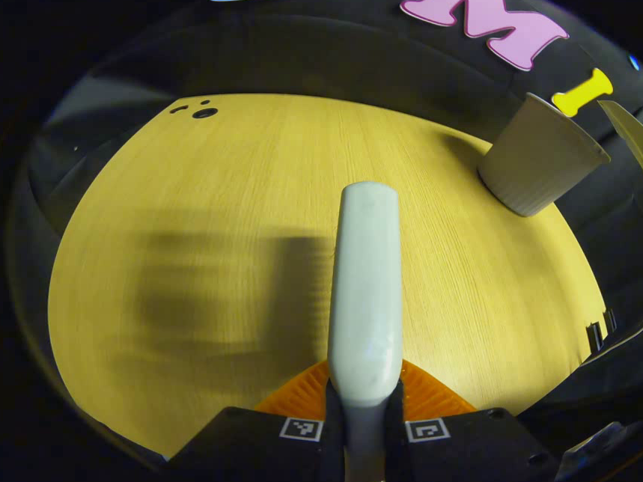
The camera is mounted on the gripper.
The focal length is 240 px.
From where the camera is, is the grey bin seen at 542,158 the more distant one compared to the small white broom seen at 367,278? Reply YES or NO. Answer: YES
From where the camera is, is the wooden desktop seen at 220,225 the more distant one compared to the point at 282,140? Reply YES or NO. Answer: NO
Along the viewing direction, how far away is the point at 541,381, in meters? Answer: 0.164 m
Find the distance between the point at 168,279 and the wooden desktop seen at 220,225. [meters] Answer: 0.082 m
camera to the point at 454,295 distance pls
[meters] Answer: 0.229 m
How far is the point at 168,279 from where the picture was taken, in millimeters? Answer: 194 mm
